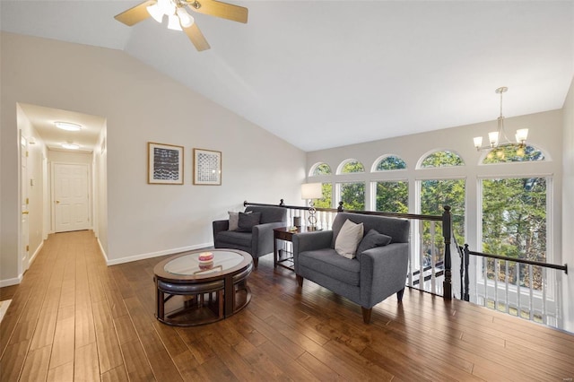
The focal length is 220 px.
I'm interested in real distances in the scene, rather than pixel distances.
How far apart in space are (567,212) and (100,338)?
5.51m

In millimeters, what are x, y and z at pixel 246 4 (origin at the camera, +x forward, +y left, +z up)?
(2557, 465, 2131)

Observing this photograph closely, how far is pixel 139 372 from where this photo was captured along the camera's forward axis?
1460 millimetres

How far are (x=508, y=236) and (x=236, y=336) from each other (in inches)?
191

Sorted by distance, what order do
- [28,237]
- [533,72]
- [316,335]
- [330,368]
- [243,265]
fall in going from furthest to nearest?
[28,237]
[533,72]
[243,265]
[316,335]
[330,368]

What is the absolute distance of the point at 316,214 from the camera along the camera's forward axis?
3.90 meters

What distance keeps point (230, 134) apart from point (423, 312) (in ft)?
15.1

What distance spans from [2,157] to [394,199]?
6.60 meters

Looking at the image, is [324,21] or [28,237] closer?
[324,21]

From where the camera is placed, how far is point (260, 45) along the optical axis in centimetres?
308

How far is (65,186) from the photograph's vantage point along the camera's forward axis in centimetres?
620

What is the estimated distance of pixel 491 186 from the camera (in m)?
4.09

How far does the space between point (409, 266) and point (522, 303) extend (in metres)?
2.93

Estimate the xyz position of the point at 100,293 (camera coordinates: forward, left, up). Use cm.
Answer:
(259, 215, -118)

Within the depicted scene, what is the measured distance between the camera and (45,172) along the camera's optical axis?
18.0 feet

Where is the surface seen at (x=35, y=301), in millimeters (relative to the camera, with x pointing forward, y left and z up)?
(2371, 2659, -1171)

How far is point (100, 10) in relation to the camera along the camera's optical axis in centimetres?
279

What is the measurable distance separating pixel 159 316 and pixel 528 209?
5.64 metres

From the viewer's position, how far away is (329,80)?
354 cm

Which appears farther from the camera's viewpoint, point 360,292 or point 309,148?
point 309,148

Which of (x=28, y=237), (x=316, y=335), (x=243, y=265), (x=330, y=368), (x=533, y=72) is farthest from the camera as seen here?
(x=28, y=237)

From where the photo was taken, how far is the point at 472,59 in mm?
2688

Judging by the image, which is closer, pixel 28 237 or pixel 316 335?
pixel 316 335
